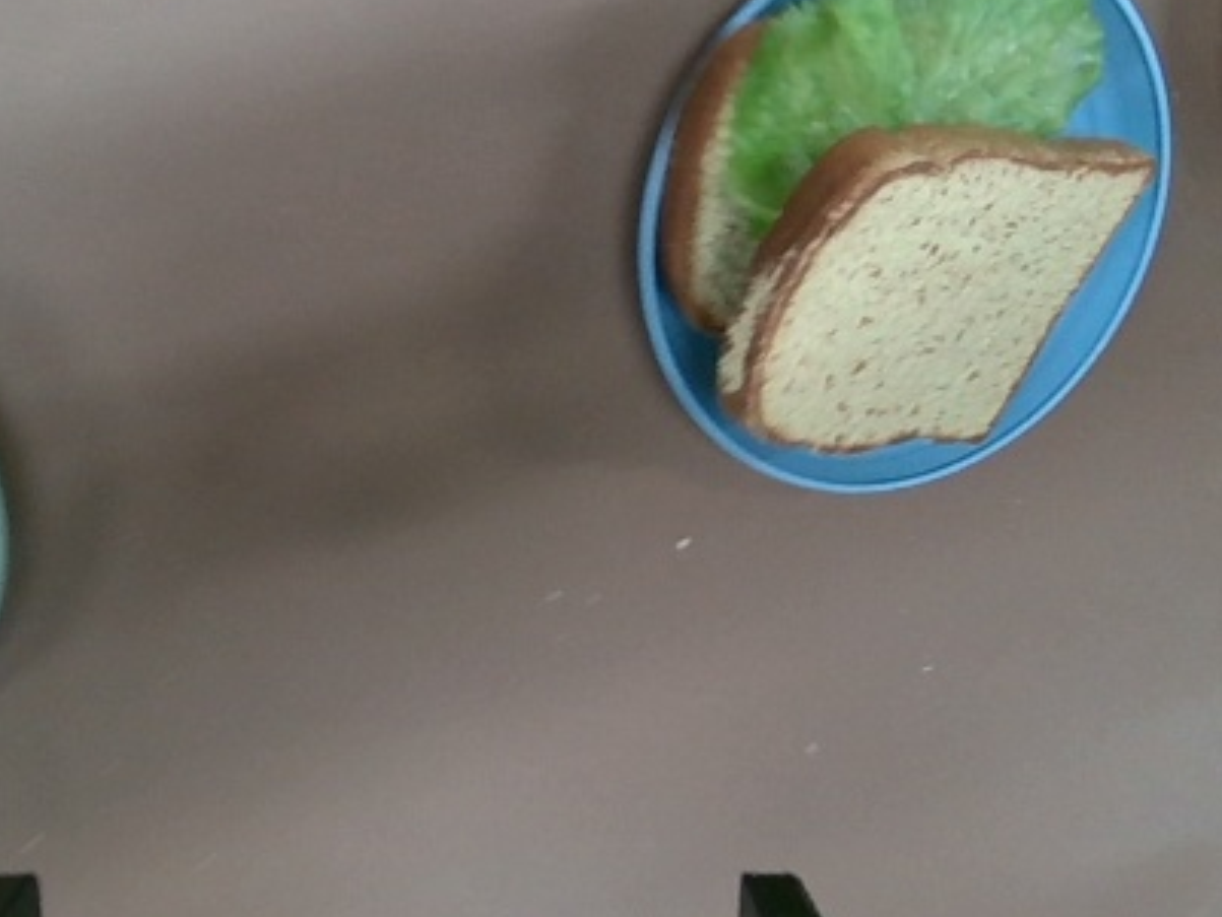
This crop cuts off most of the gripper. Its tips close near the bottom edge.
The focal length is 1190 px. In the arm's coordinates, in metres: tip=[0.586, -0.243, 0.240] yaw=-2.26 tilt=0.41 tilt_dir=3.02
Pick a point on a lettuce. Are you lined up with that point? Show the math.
Lettuce: pixel (964, 25)
Spot straight below the gripper: (259, 328)
Error right in the image ≈ 0.216 m
Error up in the image ≈ 0.092 m
Image right, in the arm's axes = (cos(yaw), sin(yaw)) = (cos(-2.26), sin(-2.26)) = (-0.636, -0.772)
Image up, in the arm's axes = (-sin(yaw), cos(yaw)) = (0.772, -0.636)
Move = error right × image right + error up × image up = 0.216 × (-0.636, -0.772) + 0.092 × (0.772, -0.636) = (-0.066, -0.225) m
Target = tip + move = (0.586, -0.243) + (-0.066, -0.225) = (0.520, -0.468) m
Distance to move = √((-0.066)² + (-0.225)²) = 0.234 m
Lined up (within 0.02 m)? 0.234 ≥ 0.02, so no
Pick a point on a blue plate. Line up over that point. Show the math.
Blue plate: pixel (1126, 105)
Spot straight below the gripper: (259, 328)
Error right in the image ≈ 0.308 m
Error up in the image ≈ 0.061 m
Image right, in the arm's axes = (cos(yaw), sin(yaw)) = (cos(-2.26), sin(-2.26)) = (-0.636, -0.772)
Image up, in the arm's axes = (-sin(yaw), cos(yaw)) = (0.772, -0.636)
Move = error right × image right + error up × image up = 0.308 × (-0.636, -0.772) + 0.061 × (0.772, -0.636) = (-0.149, -0.277) m
Target = tip + move = (0.586, -0.243) + (-0.149, -0.277) = (0.437, -0.520) m
Distance to move = √((-0.149)² + (-0.277)²) = 0.315 m
Lined up before moving (within 0.02 m)? 0.315 ≥ 0.02, so no
